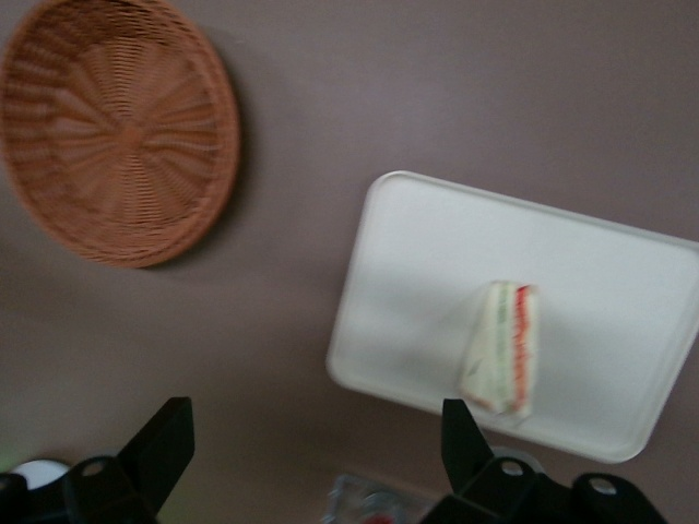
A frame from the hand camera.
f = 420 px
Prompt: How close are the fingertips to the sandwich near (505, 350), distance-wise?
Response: 0.342 meters from the fingertips.

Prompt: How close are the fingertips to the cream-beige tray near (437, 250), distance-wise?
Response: 0.342 meters from the fingertips.

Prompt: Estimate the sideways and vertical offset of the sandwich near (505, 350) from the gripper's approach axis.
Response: Move the gripper 0.178 meters to the right and 0.085 meters down.

